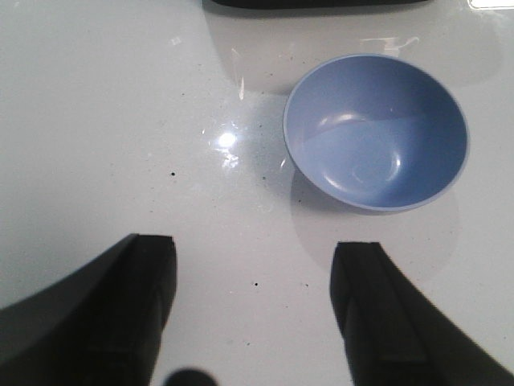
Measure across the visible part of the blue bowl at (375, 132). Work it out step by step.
Physical span: about 13.3 cm
Edge pixels: (289, 98), (462, 167)
Span in the image = sqrt((462 - 289)^2 + (167 - 98)^2) = 186 px
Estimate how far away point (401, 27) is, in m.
0.408
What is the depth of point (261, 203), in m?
0.327
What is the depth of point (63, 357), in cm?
7.0
